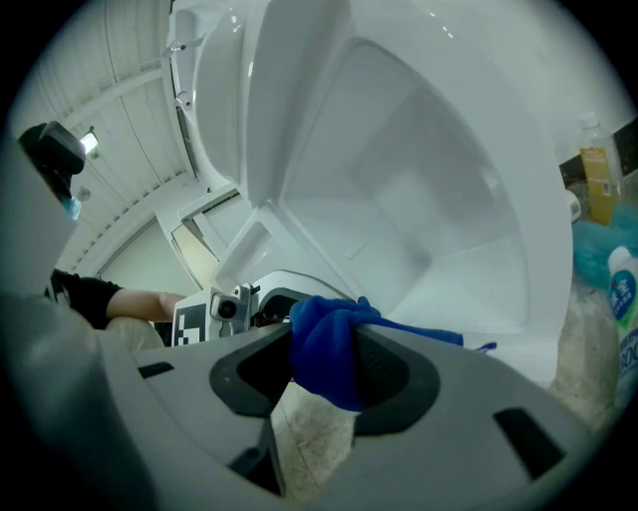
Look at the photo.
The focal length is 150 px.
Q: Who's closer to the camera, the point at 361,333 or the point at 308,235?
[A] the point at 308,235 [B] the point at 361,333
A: B
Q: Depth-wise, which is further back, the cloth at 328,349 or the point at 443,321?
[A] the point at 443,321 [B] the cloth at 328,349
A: A
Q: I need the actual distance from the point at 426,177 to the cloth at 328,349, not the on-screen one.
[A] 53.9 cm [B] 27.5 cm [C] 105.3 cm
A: B
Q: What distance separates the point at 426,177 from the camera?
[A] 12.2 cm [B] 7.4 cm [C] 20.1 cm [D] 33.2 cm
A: C
